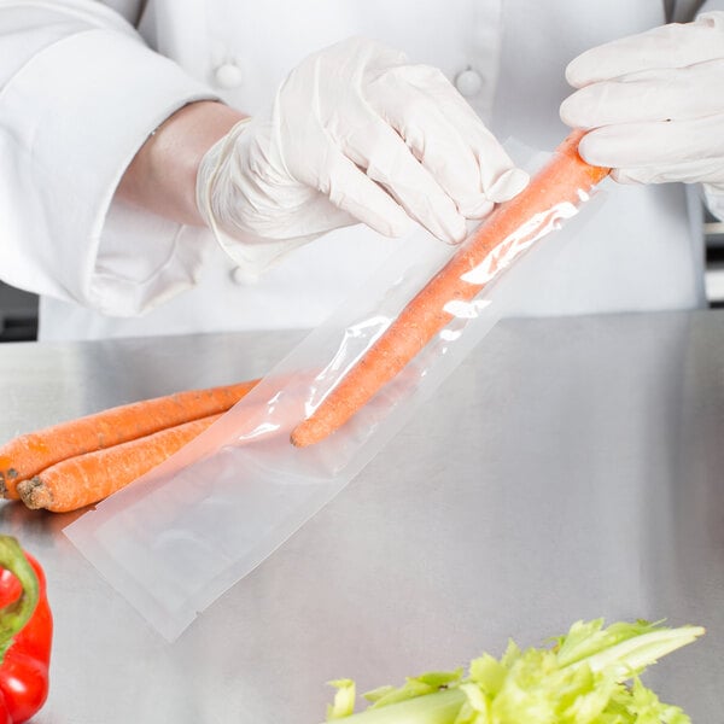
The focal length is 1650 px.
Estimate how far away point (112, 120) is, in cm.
88.3
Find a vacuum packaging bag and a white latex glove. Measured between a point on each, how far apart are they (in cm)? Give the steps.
Vacuum packaging bag: pixel (326, 409), depth ≈ 76.0 cm
White latex glove: pixel (351, 157), depth ≈ 77.3 cm
Difference in the image plane ≈ 11.8 cm
Depth difference = 77.3 − 76.0 = 1.3 cm
Total distance = √(difference in the image plane² + depth difference²) = √(11.8² + 1.3²) = 11.9 cm
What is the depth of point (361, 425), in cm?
76.4
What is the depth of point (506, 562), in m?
0.73
